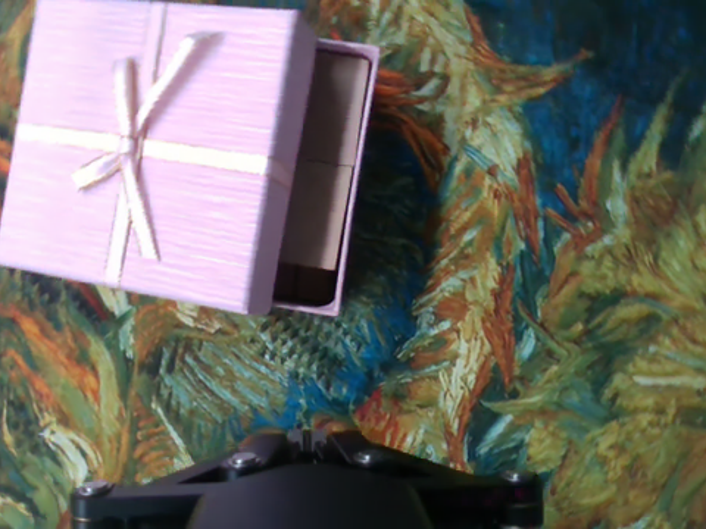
Please tell me the depth of the gift box @ [337, 175] as seen from the camera.
14.2 in
In this image, is the spot at pixel [112, 475] over 10 in away from the camera? True or false?
True
Depth estimate for the spot at pixel [197, 127], please.
13.0 in
Please tell me the depth of the outer casing @ [152, 155] as seen from the camera.
13.2 in
